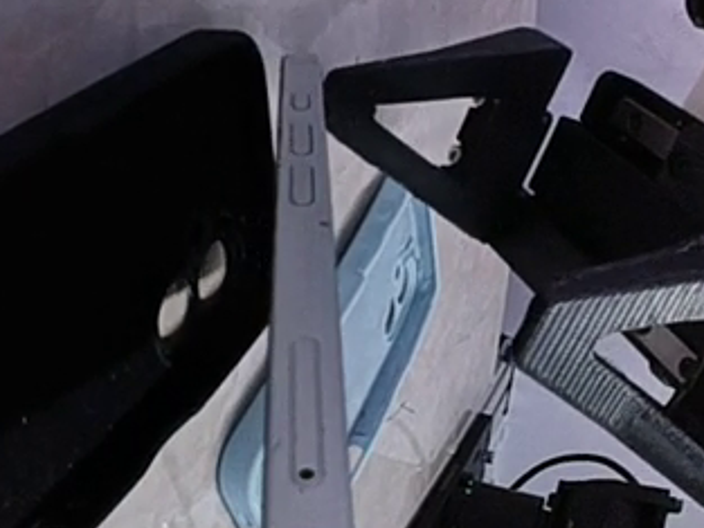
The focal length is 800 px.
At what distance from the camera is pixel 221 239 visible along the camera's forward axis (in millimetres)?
180

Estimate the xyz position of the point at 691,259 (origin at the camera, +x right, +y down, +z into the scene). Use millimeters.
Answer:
(61, -1, 134)

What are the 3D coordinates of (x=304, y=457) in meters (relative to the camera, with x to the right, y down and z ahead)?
(-0.004, 0.017, 0.068)

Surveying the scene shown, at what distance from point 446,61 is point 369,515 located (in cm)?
23.9

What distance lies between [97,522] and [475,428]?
1.477 ft

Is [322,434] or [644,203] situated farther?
[644,203]

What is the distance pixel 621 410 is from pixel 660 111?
10.5cm

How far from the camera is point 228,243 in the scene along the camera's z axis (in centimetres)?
18.3

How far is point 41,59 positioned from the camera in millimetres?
125

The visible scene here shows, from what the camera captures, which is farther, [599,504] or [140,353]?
[599,504]

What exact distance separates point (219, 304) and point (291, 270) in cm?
9.9

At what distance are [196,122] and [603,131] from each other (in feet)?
0.426

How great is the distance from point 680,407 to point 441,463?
352 millimetres

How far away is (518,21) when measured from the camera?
47.4 cm

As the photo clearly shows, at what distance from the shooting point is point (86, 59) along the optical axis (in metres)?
0.135

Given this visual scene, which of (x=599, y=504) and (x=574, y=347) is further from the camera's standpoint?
(x=599, y=504)

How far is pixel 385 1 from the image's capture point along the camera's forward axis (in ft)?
0.865

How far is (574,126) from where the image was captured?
233mm

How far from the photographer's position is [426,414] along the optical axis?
16.95 inches

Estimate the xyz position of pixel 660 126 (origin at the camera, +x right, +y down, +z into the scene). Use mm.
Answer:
(88, -38, 212)

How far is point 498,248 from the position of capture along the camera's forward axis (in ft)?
0.799

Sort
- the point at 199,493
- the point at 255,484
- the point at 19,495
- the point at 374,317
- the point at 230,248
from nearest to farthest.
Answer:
1. the point at 19,495
2. the point at 230,248
3. the point at 199,493
4. the point at 255,484
5. the point at 374,317

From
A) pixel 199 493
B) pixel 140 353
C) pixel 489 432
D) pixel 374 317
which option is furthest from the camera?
pixel 489 432
